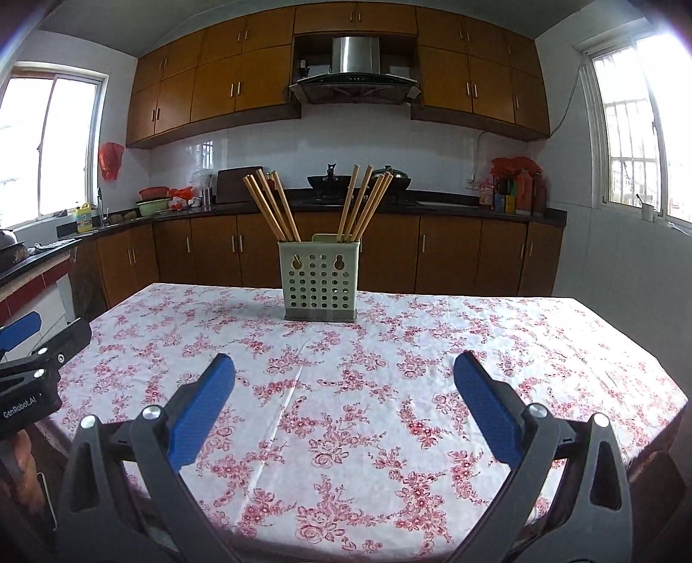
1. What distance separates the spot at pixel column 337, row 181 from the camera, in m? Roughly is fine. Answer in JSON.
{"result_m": 1.61}
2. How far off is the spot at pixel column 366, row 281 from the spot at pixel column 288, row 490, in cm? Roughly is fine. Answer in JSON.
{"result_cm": 149}
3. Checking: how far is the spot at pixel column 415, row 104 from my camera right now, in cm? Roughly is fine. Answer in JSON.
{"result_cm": 160}
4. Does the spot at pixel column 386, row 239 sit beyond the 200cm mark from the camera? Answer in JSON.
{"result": false}
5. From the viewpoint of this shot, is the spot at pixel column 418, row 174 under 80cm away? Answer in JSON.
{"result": false}
